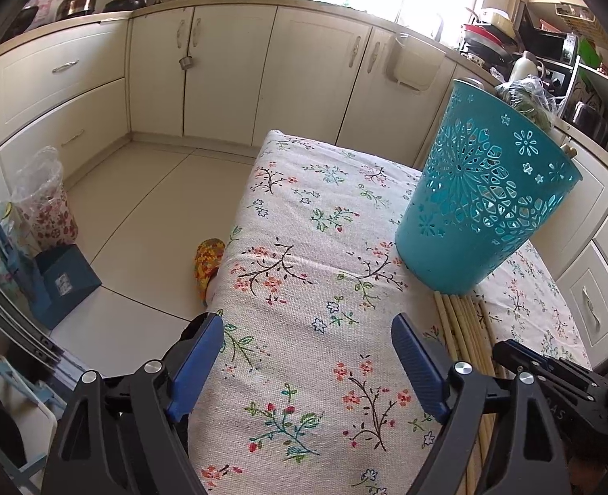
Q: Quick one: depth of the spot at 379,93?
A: 828 millimetres
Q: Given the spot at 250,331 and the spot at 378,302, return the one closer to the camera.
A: The spot at 250,331
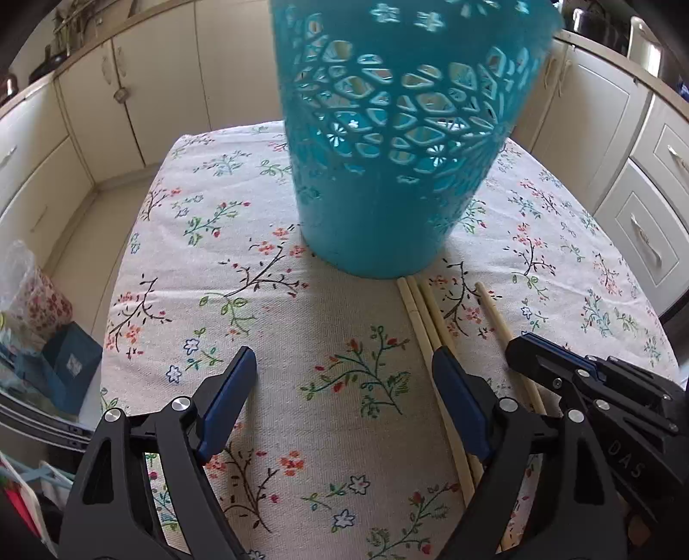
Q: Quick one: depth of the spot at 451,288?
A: 153 millimetres
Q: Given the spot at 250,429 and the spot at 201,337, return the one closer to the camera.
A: The spot at 250,429
